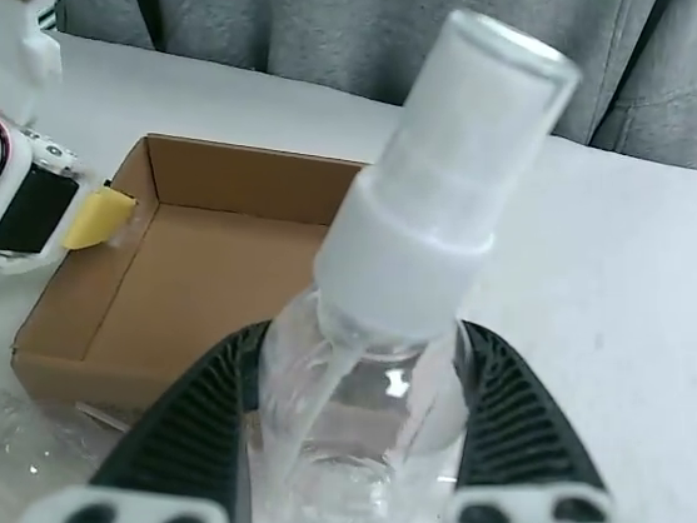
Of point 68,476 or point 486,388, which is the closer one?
point 486,388

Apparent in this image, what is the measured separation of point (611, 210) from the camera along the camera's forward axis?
16.11 inches

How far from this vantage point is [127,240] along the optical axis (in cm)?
32.5

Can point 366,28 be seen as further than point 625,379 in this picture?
Yes

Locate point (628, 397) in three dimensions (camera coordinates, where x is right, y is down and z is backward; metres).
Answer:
(0.150, 0.073, -0.299)

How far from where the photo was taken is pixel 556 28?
43.9 centimetres

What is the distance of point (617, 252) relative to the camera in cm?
37.8

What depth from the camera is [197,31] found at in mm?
515

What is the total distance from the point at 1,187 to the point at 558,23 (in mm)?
403

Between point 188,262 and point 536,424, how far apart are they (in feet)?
0.906

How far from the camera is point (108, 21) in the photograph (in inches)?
20.75

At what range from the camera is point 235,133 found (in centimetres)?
44.0

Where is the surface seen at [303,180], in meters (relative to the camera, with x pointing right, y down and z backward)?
(-0.027, -0.049, -0.342)

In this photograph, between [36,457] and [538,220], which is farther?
[538,220]

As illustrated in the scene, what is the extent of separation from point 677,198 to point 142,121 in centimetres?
41.4

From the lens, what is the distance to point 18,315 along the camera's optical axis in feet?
1.002

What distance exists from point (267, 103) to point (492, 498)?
43.9 centimetres

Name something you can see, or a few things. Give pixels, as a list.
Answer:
- clear plastic bottle (337, 427)
